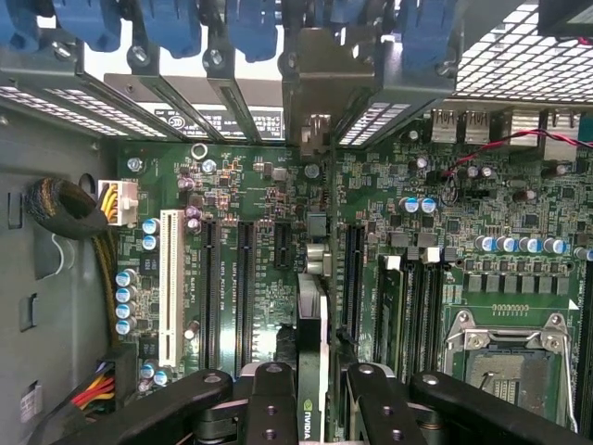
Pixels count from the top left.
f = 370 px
* **the green motherboard at (241, 185) camera range:** 207 mm
* **farther target (the surface at (583, 95), the processor socket at (505, 361)):** The processor socket at (505, 361)
* **the surface at (517, 349) depth (from camera):** 214 mm
* **the surface at (558, 244) depth estimate:** 206 mm
* **the surface at (473, 342) camera distance:** 213 mm
* **distance camera to the surface at (346, 227):** 208 mm
* **the surface at (471, 285) depth value:** 211 mm
